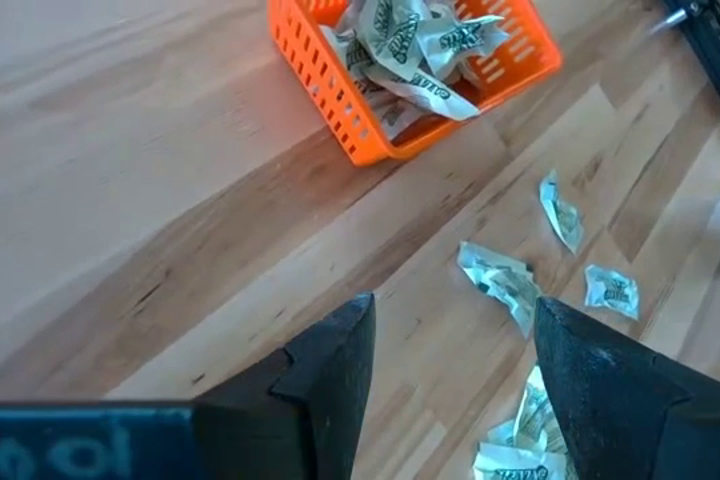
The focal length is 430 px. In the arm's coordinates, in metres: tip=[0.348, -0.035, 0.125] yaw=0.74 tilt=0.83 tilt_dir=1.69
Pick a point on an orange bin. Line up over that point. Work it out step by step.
Orange bin: pixel (523, 60)
Where the gripper would land: (306, 346)
Offset right in the image ≈ 0.113 m
Offset up in the image ≈ 0.184 m
Image right, in the arm's axes = (cos(yaw), sin(yaw)) = (cos(0.74), sin(0.74)) = (0.738, 0.674)
Image up, in the arm's axes = (-sin(yaw), cos(yaw)) = (-0.674, 0.738)
Move = offset right · image right + offset up · image up = 0.113 · (0.738, 0.674) + 0.184 · (-0.674, 0.738) = (-0.041, 0.212) m
Target = tip + move = (0.348, -0.035) + (-0.041, 0.212) = (0.307, 0.177) m
Distance to move = √((-0.041)² + 0.212²) = 0.216 m
Lined up before moving (within 0.02 m)? 0.216 ≥ 0.02, so no
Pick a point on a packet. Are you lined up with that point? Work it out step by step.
Packet: pixel (612, 288)
Where the gripper would land: (306, 346)
Offset right in the image ≈ 0.237 m
Offset up in the image ≈ 0.052 m
Image right, in the arm's axes = (cos(yaw), sin(yaw)) = (cos(0.74), sin(0.74)) = (0.738, 0.674)
Image up, in the arm's axes = (-sin(yaw), cos(yaw)) = (-0.674, 0.738)
Move = offset right · image right + offset up · image up = 0.237 · (0.738, 0.674) + 0.052 · (-0.674, 0.738) = (0.140, 0.198) m
Target = tip + move = (0.348, -0.035) + (0.140, 0.198) = (0.488, 0.163) m
Distance to move = √(0.140² + 0.198²) = 0.242 m
Lined up (within 0.02 m)? 0.242 ≥ 0.02, so no
